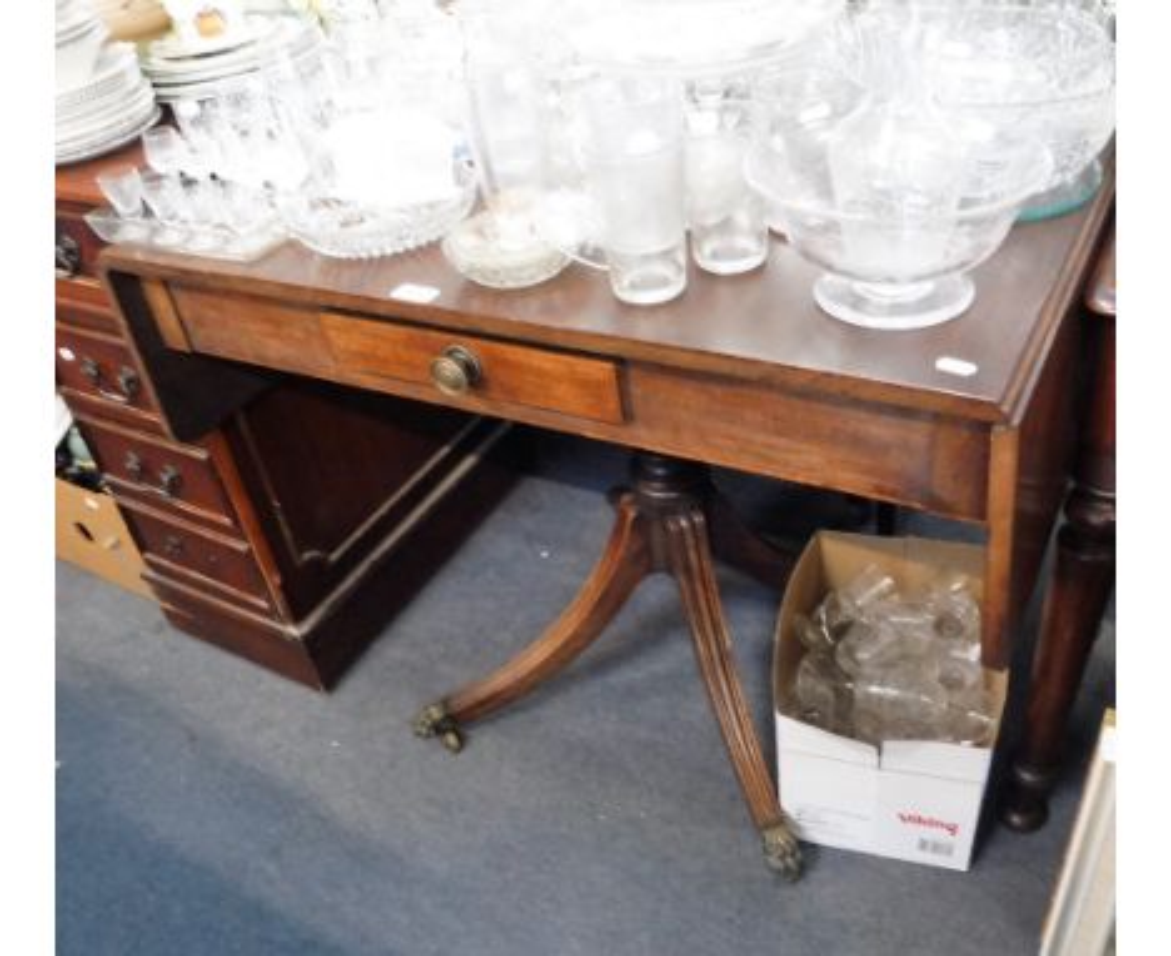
Does the camera see the stacked white plate seen at (223, 56) from a shorter distance than the pressed glass dish seen at (889, 196)?
[a] Yes [b] No
Answer: b
Based on this photo, what's the distance between the white ceramic plate seen at (211, 43) and the cardboard box seen at (866, 774)?
[a] 10 feet [b] 6 feet [c] 4 feet [d] 2 feet
Answer: c
Give me the depth of the white ceramic plate seen at (211, 43).
[a] 5 feet [b] 7 feet
Answer: b
Work out which of the cardboard box seen at (866, 774) and the glass tumbler seen at (639, 186) is closer to the camera.
[a] the cardboard box [b] the glass tumbler
Answer: b
